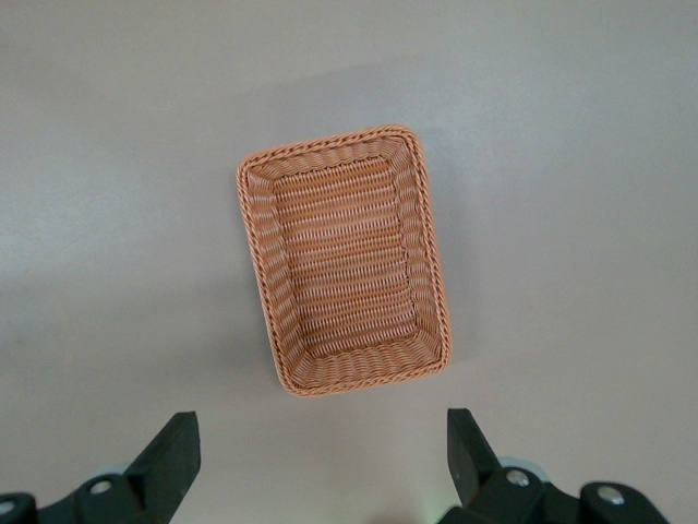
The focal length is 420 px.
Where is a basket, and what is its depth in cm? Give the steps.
Pixel: (335, 206)
Endpoints: (323, 139), (372, 385)
Apparent size = √((372 − 323)² + (385 − 139)²) = 251 px
Physical size ≈ 33.9 cm
Distance = focal length × physical size / apparent size = 420 × 33.9 / 251 = 56.7 cm
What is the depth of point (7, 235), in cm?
62.8
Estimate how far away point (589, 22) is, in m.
0.566
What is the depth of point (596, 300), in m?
0.623
